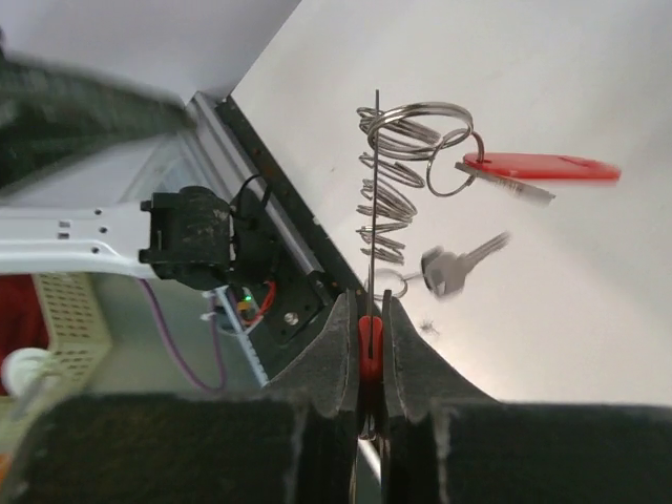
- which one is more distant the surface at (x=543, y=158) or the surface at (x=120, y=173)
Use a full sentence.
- For the surface at (x=543, y=158) versus the surface at (x=120, y=173), the deeper object is the surface at (x=120, y=173).
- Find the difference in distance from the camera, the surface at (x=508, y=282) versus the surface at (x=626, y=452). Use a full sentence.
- Relative to the camera, the surface at (x=508, y=282) is deeper than the surface at (x=626, y=452) by 34.1 centimetres.
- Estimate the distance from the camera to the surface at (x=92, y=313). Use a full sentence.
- From the lens, the surface at (x=92, y=313) is about 70.9 centimetres away.
